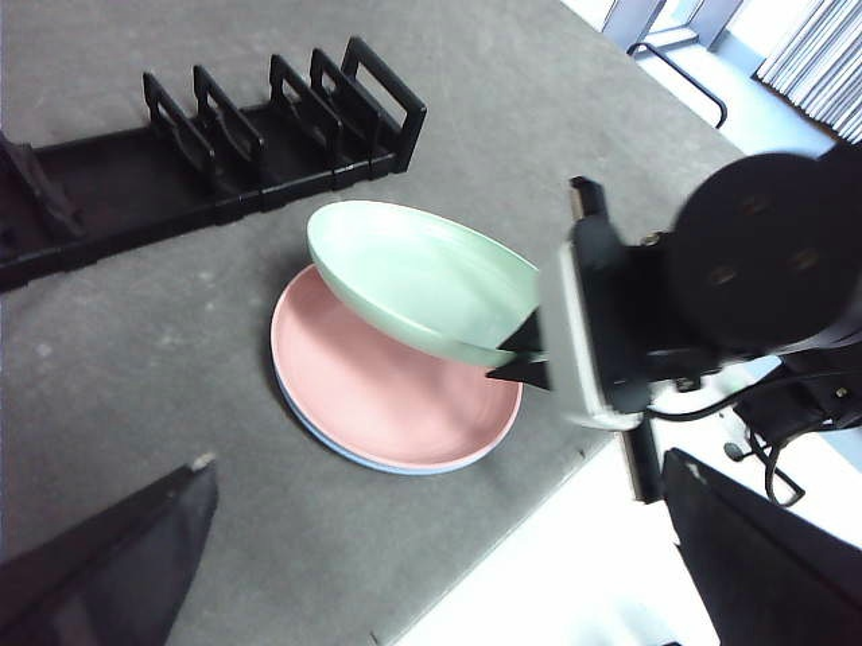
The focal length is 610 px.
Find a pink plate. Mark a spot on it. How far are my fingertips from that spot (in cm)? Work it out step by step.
Where the fingertips would meet: at (446, 469), depth ≈ 12.3 cm
Pink plate: at (402, 407), depth ≈ 46.7 cm
Forward = object depth - fingertip depth = 46.7 - 12.3 = 34.4 cm
Right of the fingertips ≈ -3.1 cm
Down from the fingertips ≈ 3.5 cm
Distance = √(forward² + right² + down²) = √(34.4² + (-3.1)² + 3.5²) = 34.7 cm
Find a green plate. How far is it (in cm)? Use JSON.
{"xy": [426, 279], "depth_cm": 46.4}
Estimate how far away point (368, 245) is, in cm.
45.9
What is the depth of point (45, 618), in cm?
7.7
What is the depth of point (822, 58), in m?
3.08
